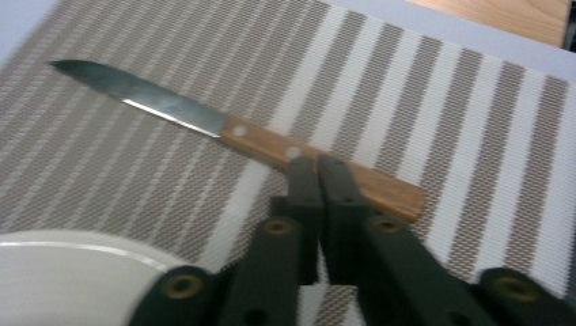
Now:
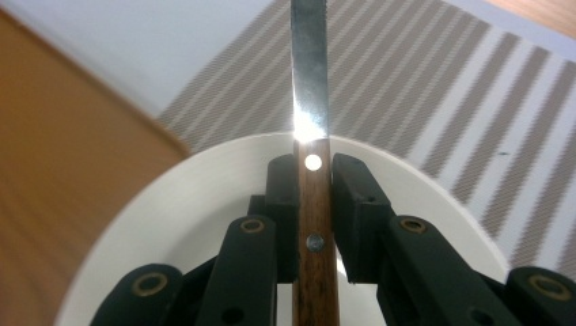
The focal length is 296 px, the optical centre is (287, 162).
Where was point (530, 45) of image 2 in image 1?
[380, 23]
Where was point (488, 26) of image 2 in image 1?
[326, 6]
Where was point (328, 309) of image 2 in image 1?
on the gripper
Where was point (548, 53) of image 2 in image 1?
[402, 28]
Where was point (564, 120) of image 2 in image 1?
[427, 113]
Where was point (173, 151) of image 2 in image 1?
out of view
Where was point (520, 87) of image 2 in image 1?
[372, 79]
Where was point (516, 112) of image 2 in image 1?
[369, 113]
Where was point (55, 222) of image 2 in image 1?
out of view
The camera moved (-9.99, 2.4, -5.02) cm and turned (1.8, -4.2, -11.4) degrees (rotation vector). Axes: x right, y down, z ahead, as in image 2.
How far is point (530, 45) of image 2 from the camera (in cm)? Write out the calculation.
In image 1: (380, 23)
Lens distortion: small
Without the rotation = (380, 23) rotated by (-1.8, 4.2, 11.4) degrees = (428, 54)
Shift in x = 428 − 530 = -102 px
Pixels from centre = 428 − 287 = 141 px
Depth = (focal length × move right − pixels from centre × move ahead) / shift = (296 × (-9.99) − 141 × (-5.02)) / (-102) = (-2957.04 − (-707.82)) / (-102) = -2249.22 / (-102) = 22.1 cm
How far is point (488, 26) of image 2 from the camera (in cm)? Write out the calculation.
In image 1: (326, 6)
Lens distortion: small
Without the rotation = (326, 6) rotated by (-1.8, 4.2, 11.4) degrees = (377, 28)
Shift in x = 377 − 488 = -111 px
Pixels from centre = 377 − 287 = 90 px
Depth = (focal length × move right − pixels from centre × move ahead) / shift = (296 × (-9.99) − 90 × (-5.02)) / (-111) = (-2957.04 − (-451.8)) / (-111) = -2505.24 / (-111) = 22.6 cm
